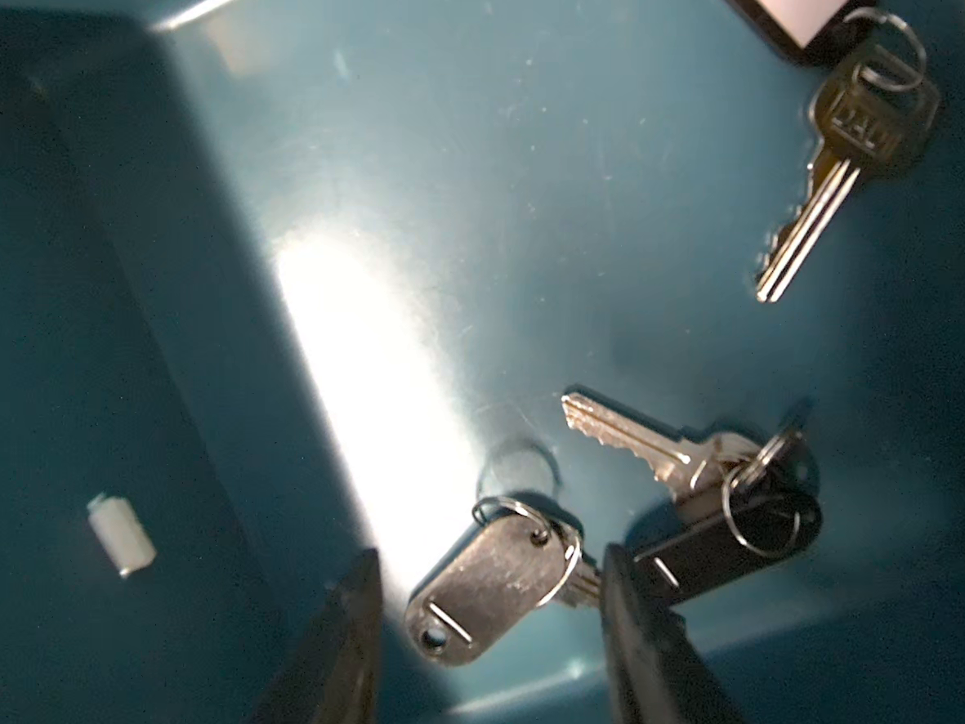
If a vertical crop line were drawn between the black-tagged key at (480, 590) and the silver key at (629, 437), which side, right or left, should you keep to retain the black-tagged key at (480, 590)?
left
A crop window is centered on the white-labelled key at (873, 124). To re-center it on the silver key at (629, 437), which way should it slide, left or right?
left
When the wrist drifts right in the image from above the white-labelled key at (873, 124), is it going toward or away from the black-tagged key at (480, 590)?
away from
